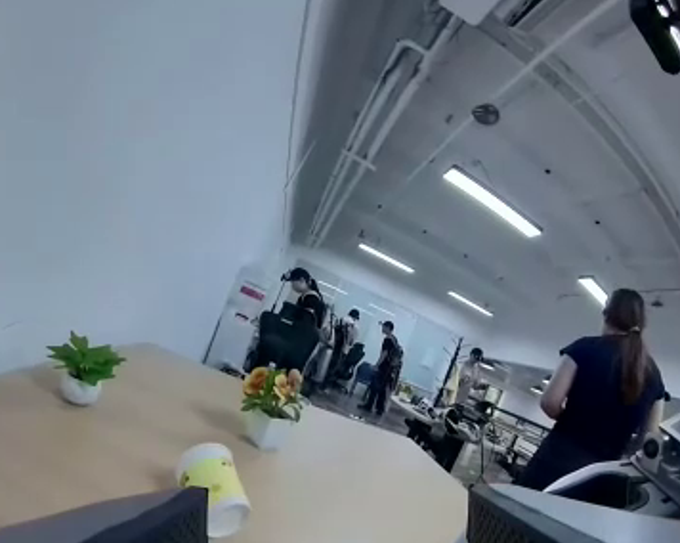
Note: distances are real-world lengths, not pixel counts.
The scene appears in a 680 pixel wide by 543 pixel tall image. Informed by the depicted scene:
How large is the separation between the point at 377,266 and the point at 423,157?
213.0 cm

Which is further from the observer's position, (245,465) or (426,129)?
(426,129)

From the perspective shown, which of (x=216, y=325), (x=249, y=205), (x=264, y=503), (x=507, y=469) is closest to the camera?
(x=264, y=503)

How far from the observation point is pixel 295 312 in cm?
228.6

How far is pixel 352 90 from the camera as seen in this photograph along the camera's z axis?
9.432 ft

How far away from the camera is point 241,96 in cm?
100.5

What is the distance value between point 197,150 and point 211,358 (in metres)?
1.74

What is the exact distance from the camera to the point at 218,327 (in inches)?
85.85

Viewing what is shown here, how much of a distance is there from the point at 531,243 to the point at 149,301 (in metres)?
5.18

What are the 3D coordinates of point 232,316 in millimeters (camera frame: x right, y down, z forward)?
(-880, 341, 2244)

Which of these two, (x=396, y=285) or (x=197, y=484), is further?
(x=396, y=285)

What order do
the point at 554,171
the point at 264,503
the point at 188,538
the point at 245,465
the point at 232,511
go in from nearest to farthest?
the point at 188,538 < the point at 232,511 < the point at 264,503 < the point at 245,465 < the point at 554,171

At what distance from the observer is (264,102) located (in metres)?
1.27

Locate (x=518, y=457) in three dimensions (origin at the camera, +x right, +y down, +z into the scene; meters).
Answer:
(2.139, 2.075, 2.558)

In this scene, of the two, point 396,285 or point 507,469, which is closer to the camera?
point 507,469

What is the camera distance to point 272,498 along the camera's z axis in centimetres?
30.9

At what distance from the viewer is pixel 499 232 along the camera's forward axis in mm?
4546

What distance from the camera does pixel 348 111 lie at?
3.17 meters

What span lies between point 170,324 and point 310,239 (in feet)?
14.12

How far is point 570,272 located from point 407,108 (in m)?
3.83

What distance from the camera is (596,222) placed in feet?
10.47

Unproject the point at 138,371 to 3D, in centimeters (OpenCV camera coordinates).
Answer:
(-46.5, 20.6, 55.1)

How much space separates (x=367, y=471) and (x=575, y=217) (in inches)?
173.21
